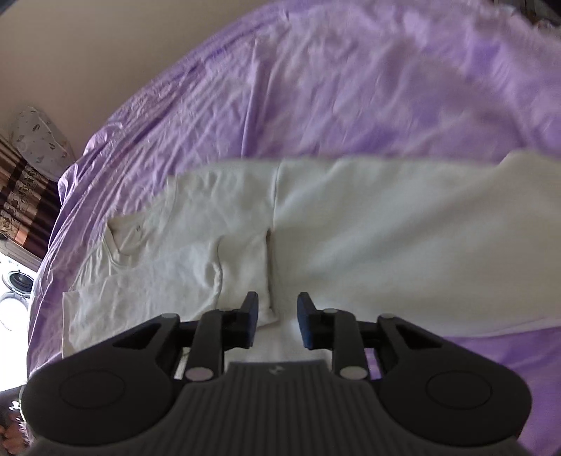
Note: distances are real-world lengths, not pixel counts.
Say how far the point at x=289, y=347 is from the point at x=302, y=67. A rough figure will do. 39 centimetres
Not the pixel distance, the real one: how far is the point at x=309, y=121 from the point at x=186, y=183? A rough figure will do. 19 centimetres
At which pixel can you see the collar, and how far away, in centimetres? x=119, y=238, 39 centimetres
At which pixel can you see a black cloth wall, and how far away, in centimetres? can't see any black cloth wall
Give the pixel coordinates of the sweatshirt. x=386, y=246
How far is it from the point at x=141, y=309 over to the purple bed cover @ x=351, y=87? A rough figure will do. 39 centimetres
